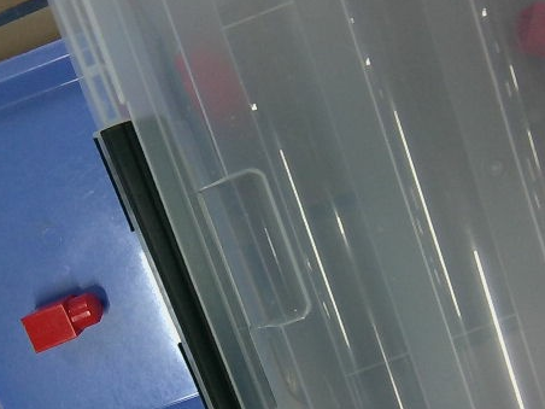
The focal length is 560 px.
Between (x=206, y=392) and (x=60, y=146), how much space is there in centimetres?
25.6

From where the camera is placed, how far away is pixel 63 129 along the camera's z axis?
455 mm

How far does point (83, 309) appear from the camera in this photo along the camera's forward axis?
0.447m

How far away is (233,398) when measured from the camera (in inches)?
11.69

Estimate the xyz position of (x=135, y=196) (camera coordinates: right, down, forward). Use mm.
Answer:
(-72, -4, 291)

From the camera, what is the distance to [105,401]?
47.9 cm

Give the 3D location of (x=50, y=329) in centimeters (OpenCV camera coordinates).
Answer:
(-17.8, 10.1, 44.1)

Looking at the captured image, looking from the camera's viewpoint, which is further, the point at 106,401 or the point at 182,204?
the point at 106,401

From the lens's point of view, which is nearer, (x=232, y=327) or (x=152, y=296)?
(x=232, y=327)

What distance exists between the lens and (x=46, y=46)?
1.387 ft

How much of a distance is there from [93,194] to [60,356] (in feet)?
0.473

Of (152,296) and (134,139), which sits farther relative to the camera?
(152,296)

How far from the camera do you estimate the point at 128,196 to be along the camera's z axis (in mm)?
293

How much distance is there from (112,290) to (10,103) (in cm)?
17.3

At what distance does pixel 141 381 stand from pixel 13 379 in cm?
11.1

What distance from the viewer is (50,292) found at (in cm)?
46.9

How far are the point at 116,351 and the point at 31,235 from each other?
122 mm

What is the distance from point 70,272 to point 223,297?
0.220m

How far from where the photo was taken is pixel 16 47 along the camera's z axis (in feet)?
1.477

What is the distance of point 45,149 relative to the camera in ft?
1.498

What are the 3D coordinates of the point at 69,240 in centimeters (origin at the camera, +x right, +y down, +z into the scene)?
(-17.1, 3.0, 46.5)
